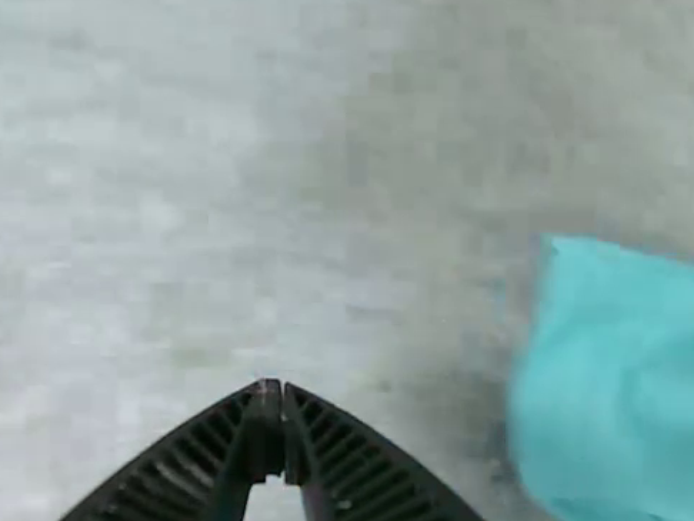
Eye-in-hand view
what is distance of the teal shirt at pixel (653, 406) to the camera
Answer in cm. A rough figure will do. 18 centimetres.
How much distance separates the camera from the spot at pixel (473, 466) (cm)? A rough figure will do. 19 centimetres.
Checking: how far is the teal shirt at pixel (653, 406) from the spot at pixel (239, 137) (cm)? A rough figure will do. 13 centimetres.
